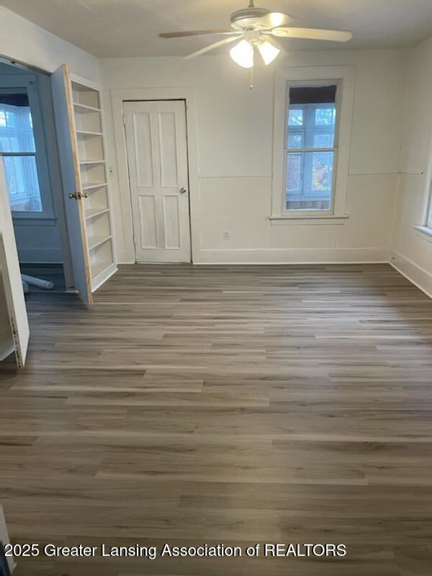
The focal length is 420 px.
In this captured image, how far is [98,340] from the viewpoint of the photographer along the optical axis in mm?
3498

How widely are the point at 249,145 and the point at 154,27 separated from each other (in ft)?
6.16

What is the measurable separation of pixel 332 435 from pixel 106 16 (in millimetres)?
3628

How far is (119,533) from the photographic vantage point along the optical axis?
1.71m

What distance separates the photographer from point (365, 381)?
2775mm

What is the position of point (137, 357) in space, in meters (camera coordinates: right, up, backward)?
(-0.59, -0.52, -3.18)

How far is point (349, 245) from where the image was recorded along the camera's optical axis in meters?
5.60

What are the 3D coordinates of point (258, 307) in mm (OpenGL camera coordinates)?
(416, -192, -4121)

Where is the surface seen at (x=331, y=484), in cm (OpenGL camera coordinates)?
(52, -89, -192)

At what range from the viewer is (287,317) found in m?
3.86

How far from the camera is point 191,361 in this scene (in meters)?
3.10

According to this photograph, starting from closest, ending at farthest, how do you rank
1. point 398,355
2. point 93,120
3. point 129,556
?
point 129,556 < point 398,355 < point 93,120

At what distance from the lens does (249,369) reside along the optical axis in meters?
2.96

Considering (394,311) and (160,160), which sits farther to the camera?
(160,160)

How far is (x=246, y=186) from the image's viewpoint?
5.47 metres

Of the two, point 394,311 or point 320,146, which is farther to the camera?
point 320,146

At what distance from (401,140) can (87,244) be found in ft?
12.9

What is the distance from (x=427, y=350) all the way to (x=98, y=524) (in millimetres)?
2572

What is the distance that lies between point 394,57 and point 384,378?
13.2 feet

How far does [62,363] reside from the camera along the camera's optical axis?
3.11 metres

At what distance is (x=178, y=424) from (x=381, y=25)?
397 centimetres

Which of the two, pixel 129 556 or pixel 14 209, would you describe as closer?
pixel 129 556

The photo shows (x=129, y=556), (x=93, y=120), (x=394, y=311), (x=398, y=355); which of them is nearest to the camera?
(x=129, y=556)
